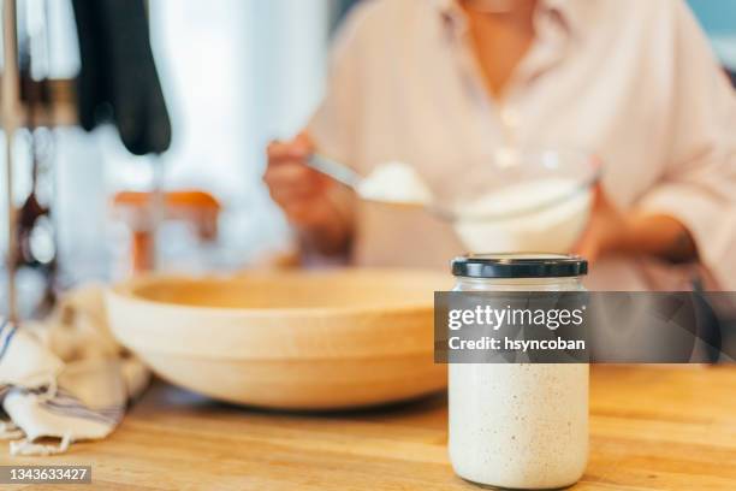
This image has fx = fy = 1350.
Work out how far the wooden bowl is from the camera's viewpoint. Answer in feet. 3.5 feet
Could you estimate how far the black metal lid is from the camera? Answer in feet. 3.0 feet
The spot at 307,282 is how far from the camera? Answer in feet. 4.4 feet
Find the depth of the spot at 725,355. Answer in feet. 4.3 feet
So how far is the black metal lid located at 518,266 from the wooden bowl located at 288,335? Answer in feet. 0.7 feet
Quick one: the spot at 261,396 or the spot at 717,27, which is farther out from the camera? the spot at 717,27
